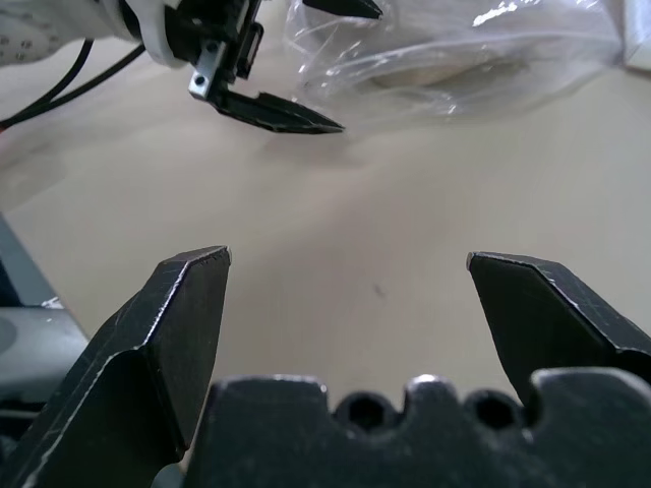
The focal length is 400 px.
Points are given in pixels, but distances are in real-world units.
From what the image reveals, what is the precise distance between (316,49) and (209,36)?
0.269ft

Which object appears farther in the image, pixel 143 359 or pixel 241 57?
pixel 241 57

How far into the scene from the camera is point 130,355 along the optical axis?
5.7 centimetres

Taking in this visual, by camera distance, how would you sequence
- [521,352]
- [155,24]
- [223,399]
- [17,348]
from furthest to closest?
[17,348]
[155,24]
[521,352]
[223,399]

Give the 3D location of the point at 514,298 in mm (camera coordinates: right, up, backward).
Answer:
(40, -11, -82)

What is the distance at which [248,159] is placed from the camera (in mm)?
244

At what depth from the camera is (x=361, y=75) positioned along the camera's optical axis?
26.2 cm

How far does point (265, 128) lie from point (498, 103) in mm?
152

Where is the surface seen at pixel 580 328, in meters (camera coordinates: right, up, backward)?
(0.042, -0.014, -0.064)

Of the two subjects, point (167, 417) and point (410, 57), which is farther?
point (410, 57)

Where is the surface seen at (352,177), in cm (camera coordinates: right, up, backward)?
(1.9, 3.9, -23.5)

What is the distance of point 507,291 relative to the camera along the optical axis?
0.278 ft

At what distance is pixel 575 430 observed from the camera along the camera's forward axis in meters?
0.049

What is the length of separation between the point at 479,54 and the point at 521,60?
0.032 metres

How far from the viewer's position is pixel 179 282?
0.233 feet

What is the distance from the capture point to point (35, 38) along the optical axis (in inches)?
8.36

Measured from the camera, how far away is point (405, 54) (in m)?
0.255

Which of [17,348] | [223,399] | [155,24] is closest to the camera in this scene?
[223,399]

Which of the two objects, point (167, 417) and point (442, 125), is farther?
point (442, 125)

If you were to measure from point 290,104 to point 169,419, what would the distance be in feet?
0.667

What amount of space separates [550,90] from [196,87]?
22.4 cm

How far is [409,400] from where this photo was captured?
0.057m
